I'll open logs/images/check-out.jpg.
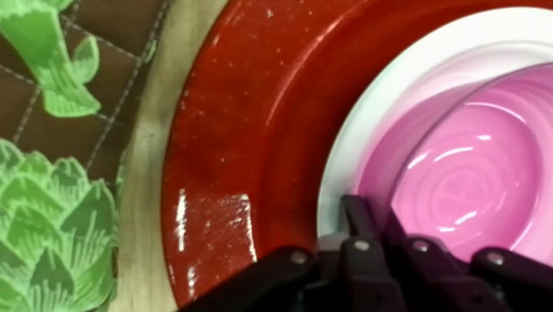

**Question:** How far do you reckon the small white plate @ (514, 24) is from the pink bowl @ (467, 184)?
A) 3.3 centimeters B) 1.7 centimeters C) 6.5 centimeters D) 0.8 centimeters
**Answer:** C

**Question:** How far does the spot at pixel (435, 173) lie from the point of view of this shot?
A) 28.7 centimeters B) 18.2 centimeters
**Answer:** B

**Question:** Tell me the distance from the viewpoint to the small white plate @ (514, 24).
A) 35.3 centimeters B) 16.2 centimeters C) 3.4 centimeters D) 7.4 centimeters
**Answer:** B

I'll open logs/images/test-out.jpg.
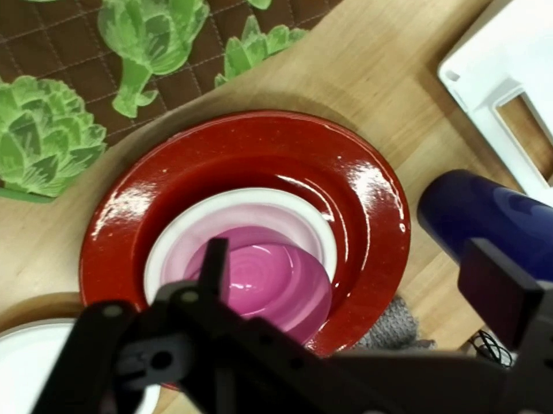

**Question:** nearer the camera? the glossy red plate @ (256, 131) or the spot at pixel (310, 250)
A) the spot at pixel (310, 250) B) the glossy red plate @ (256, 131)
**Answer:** B

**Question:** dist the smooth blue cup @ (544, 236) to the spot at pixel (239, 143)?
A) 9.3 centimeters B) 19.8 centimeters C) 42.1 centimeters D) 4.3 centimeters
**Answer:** B

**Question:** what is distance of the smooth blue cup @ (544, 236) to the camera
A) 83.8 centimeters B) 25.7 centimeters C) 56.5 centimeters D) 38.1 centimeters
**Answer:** B

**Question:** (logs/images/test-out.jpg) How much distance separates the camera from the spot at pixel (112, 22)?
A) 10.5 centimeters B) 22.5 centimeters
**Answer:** B

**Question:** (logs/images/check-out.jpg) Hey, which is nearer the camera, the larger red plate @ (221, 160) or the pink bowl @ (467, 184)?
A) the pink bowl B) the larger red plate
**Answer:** B

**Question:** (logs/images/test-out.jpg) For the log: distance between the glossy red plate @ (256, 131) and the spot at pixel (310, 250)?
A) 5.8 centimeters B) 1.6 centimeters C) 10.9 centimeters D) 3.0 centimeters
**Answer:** C

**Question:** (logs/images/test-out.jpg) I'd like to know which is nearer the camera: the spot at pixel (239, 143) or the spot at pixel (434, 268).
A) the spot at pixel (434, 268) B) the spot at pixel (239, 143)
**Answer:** B

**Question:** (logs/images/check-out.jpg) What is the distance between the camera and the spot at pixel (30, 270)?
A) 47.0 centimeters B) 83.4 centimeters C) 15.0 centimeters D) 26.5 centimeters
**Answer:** C

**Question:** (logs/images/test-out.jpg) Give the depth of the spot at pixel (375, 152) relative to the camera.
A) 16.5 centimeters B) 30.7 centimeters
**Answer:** B

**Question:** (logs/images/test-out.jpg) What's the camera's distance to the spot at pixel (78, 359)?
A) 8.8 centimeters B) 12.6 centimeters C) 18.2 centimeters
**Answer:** A

